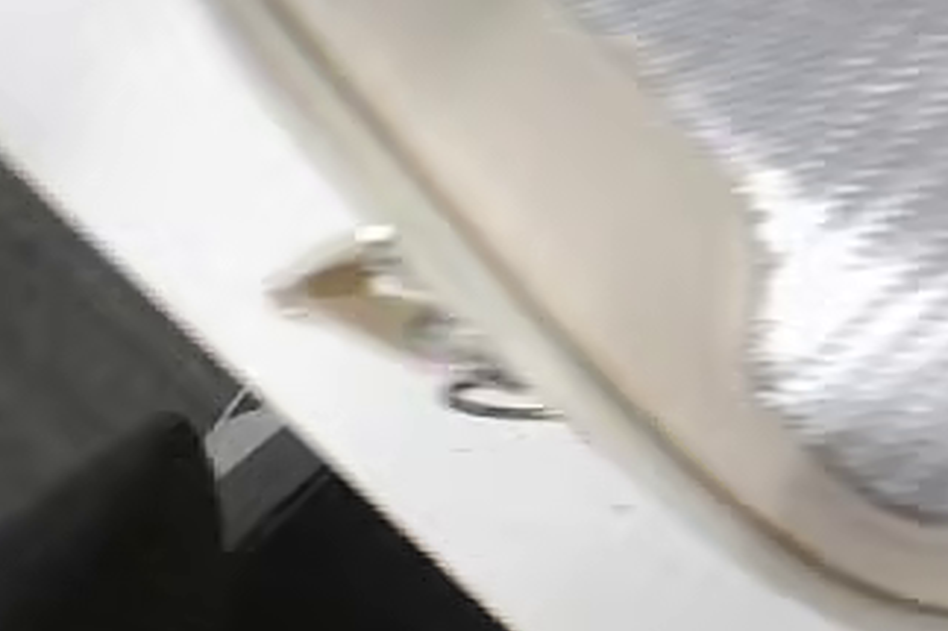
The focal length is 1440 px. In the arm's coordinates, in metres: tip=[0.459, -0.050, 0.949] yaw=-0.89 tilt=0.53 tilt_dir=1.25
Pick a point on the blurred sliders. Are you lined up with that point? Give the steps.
Blurred sliders: at (388, 315)
Spot straight below the gripper: (867, 355)
Error right in the picture ~ -0.102 m
Error up in the picture ~ 0.007 m
Picture right, in the arm's axes = (cos(yaw), sin(yaw)) = (cos(-0.89), sin(-0.89)) = (0.629, -0.777)
Picture up, in the arm's axes = (-sin(yaw), cos(yaw)) = (0.777, 0.629)
Move = error right * picture right + error up * picture up = -0.102 * (0.629, -0.777) + 0.007 * (0.777, 0.629) = (-0.059, 0.084) m
Target = tip + move = (0.459, -0.050) + (-0.059, 0.084) = (0.400, 0.034) m
Length of the move = sqrt((-0.059)**2 + 0.084**2) = 0.103 m
Lined up (within 0.02 m)? 0.103 >= 0.02, so no
